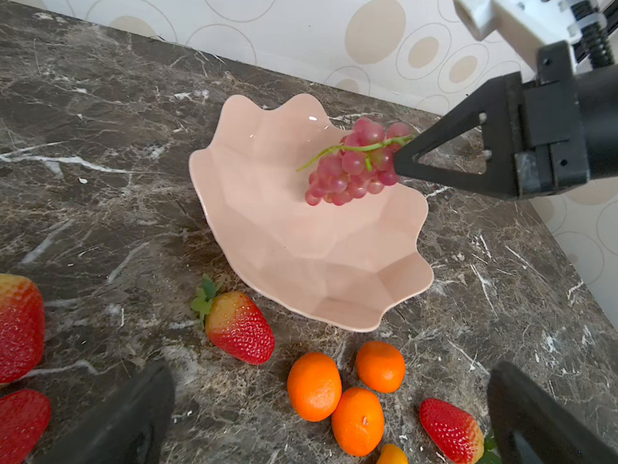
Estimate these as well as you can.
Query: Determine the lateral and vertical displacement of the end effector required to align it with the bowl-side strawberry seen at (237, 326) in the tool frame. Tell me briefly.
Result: The gripper should go 0.066 metres left and 0.101 metres down.
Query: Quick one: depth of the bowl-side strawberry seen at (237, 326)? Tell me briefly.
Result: Close to 0.242 metres.
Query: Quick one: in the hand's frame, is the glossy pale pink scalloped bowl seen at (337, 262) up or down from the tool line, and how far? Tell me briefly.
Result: You'd move 0.123 metres down.
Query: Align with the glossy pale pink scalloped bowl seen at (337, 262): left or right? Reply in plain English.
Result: Right for the glossy pale pink scalloped bowl seen at (337, 262).
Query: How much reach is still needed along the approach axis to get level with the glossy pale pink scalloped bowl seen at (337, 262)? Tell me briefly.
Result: 0.218 metres forward.
